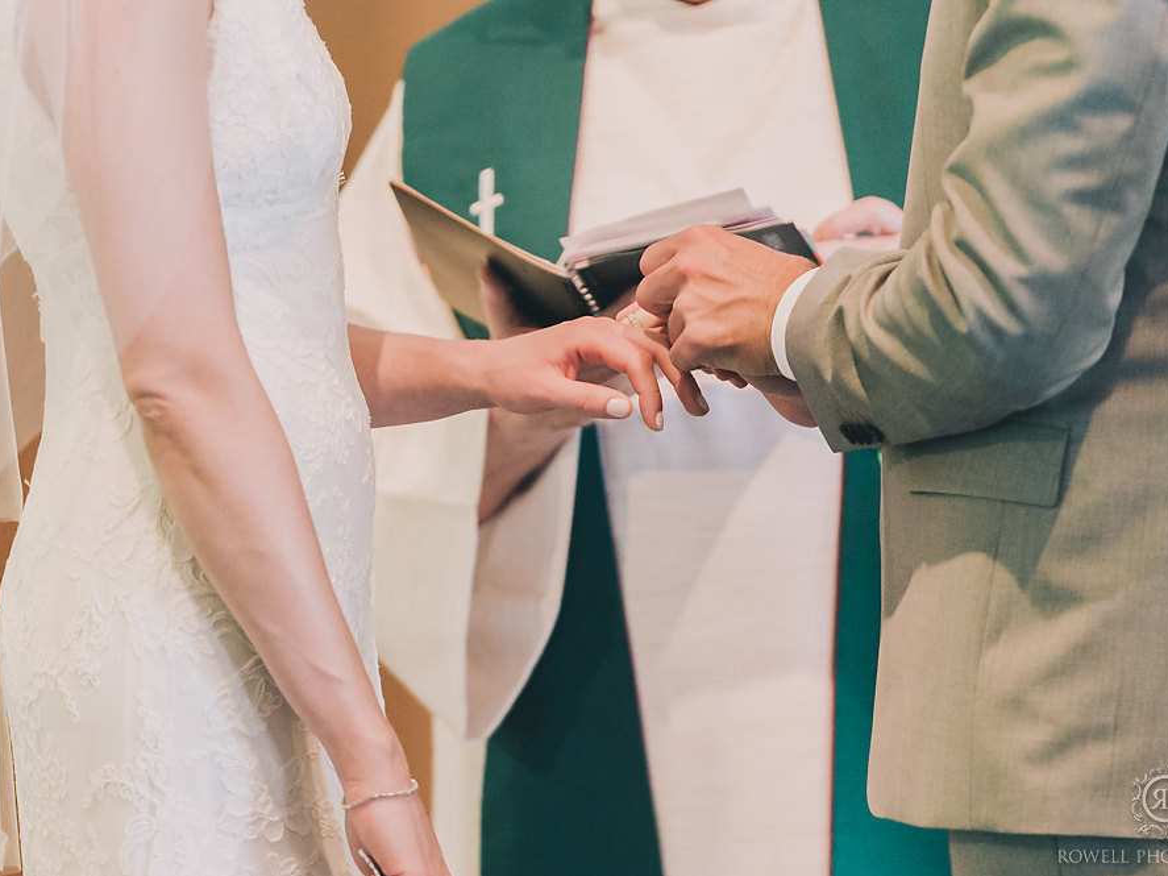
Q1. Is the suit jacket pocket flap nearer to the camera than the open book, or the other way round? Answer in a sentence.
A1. When the open book and the suit jacket pocket flap are compared by distance to the camera, the closer is the suit jacket pocket flap.

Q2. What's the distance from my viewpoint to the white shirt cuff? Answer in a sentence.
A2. The estimated depth of the white shirt cuff from the camera is 1.37m.

